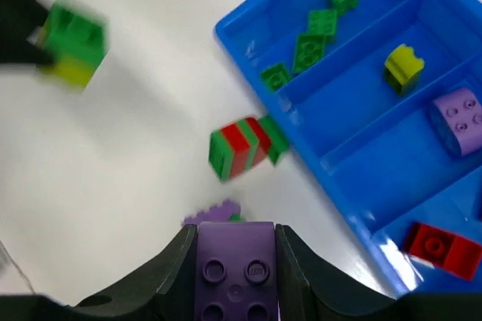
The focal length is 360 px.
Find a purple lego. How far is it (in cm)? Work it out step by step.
Pixel: (458, 117)
Opposite edges: (447, 94), (475, 150)
Size in the image = √((475 − 447)² + (150 − 94)²) = 63 px
Actual size ≈ 5.7 cm
Distance = focal length × actual size / size in the image = 360 × 5.7 / 63 = 32.6 cm
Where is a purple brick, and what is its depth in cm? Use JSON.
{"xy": [220, 212], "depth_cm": 37.6}
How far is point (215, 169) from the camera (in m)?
0.392
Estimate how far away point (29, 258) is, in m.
0.464
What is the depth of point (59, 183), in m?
0.473
